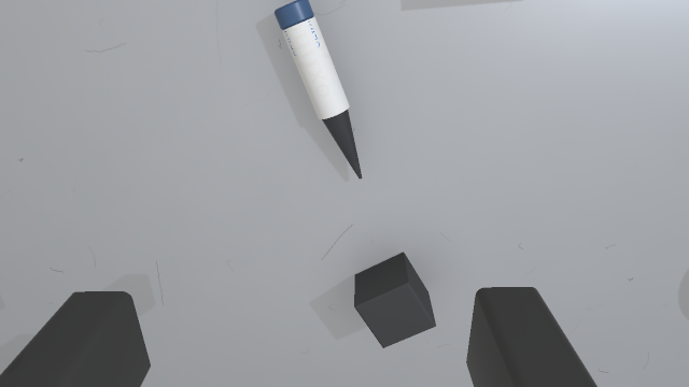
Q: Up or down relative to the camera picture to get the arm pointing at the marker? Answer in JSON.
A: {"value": "up"}
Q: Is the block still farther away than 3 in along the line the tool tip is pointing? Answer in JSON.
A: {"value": true}
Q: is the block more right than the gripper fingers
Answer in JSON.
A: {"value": true}
